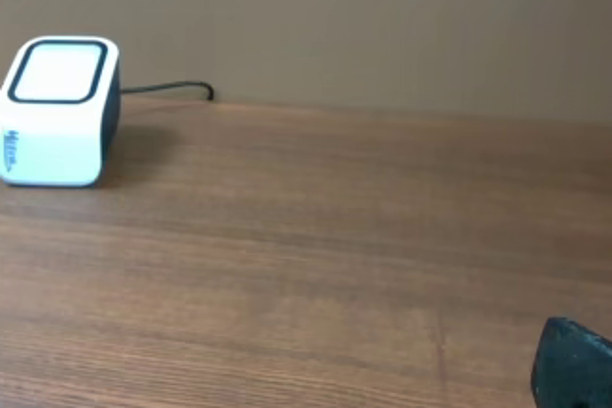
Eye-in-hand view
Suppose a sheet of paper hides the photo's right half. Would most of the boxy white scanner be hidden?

No.

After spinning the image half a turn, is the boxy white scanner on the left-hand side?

No.

